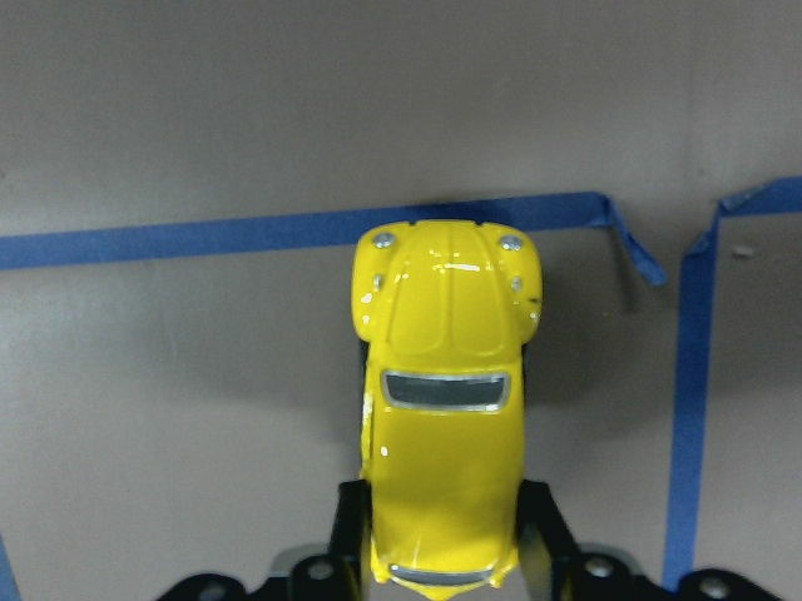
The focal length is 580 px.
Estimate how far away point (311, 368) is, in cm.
18.3
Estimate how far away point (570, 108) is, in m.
0.158
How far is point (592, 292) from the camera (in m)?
0.173
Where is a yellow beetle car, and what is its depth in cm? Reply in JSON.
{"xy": [444, 363], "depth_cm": 13.5}
